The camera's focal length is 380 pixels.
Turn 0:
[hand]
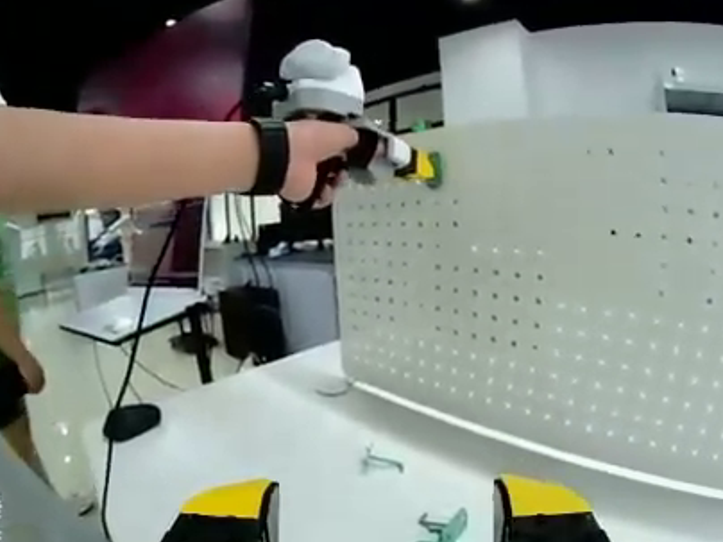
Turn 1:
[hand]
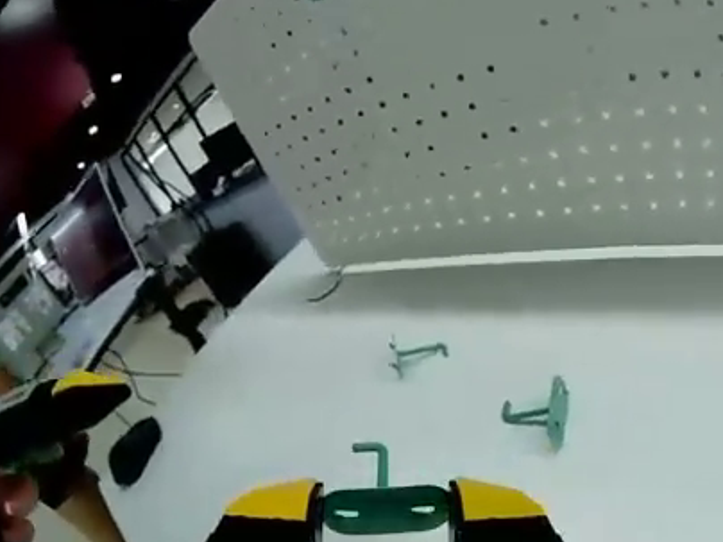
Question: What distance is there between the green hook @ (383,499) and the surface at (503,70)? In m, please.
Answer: 0.278

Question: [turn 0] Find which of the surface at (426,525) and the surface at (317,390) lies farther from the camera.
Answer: surface at (317,390)

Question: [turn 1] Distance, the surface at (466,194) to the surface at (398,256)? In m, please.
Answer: 0.124

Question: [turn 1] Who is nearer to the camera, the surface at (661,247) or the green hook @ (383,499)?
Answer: green hook @ (383,499)

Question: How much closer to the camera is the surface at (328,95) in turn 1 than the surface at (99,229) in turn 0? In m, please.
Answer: 3.916

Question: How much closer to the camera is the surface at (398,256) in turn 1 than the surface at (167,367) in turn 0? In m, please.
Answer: 2.203

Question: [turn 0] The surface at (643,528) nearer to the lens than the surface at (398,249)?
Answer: Yes.

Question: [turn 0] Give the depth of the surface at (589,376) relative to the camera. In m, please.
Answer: 0.324

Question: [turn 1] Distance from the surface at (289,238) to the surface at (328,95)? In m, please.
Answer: 2.182

